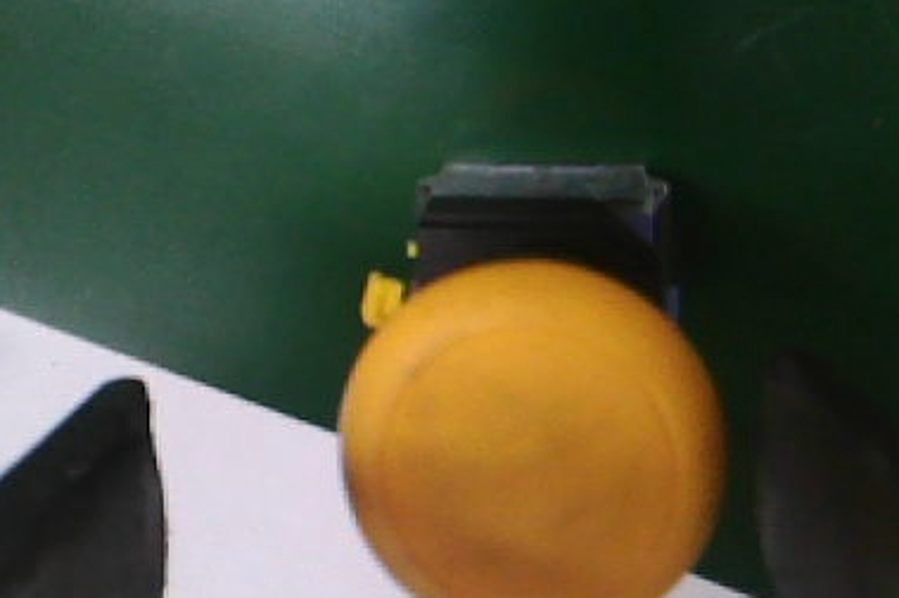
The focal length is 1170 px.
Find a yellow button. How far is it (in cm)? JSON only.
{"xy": [534, 440], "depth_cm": 10.1}
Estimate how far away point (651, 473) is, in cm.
10.0
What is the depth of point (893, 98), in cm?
17.7
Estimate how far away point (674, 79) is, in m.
0.179
